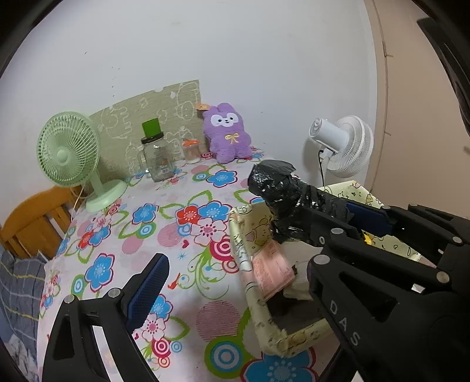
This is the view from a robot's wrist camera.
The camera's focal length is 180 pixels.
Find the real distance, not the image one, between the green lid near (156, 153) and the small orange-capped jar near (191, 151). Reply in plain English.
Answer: ~13.1 cm
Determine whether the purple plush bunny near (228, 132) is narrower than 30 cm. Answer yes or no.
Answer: Yes.
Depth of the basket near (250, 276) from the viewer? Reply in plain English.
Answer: Roughly 13.9 cm from the viewpoint.
